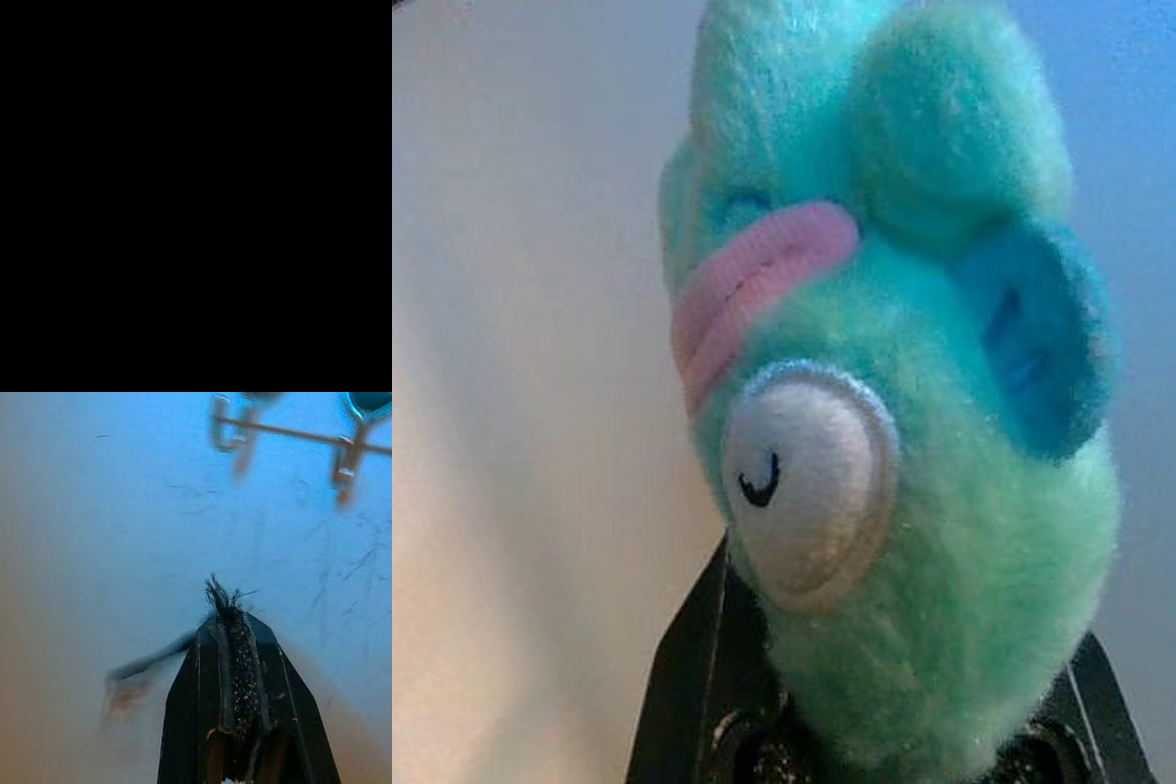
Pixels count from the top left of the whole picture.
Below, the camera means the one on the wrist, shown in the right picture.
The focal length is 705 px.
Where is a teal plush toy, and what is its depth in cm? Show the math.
Location: (890, 396)
Opposite edges: (689, 421), (1112, 372)
Span in pixels = √((1112 - 689)² + (421 - 372)²) = 426 px
Physical span ≈ 3.9 cm
Depth = focal length × physical span / span in pixels = 705 × 3.9 / 426 = 6.5 cm
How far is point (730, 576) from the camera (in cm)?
7.6
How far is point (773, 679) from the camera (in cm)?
6.7
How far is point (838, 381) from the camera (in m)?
0.060
